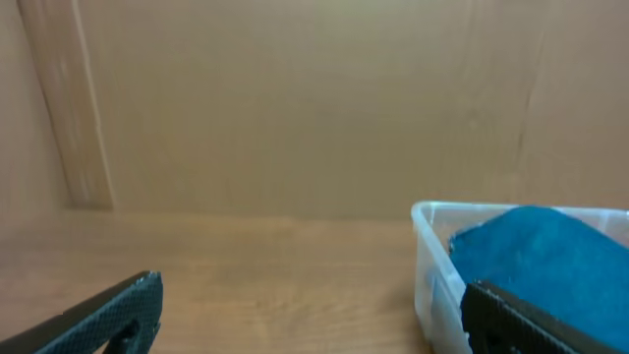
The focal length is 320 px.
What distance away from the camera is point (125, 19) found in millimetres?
560

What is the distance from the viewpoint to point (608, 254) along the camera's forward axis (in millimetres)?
277

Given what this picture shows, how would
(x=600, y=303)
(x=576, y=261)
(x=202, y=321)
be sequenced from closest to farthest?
(x=600, y=303), (x=576, y=261), (x=202, y=321)

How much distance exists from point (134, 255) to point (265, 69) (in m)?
0.390

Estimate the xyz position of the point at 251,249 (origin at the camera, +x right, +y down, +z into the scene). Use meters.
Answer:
(-0.110, 0.122, 0.547)

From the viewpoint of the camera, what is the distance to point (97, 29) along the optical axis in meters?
0.567

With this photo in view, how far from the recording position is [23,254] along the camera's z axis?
51.7cm

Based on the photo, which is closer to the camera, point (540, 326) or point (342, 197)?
point (540, 326)

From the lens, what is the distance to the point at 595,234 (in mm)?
307

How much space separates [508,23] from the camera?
0.552 meters

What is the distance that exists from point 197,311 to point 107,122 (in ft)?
1.424

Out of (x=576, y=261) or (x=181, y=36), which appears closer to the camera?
(x=576, y=261)

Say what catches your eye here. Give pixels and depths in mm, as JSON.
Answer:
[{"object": "jeans", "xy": [536, 257], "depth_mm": 295}]

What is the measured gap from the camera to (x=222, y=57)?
0.576 meters

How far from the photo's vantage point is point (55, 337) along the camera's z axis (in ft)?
0.192

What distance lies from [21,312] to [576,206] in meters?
0.950

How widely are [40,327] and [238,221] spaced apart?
23.32 inches

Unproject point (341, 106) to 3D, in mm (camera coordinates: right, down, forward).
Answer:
(49, -134, 599)
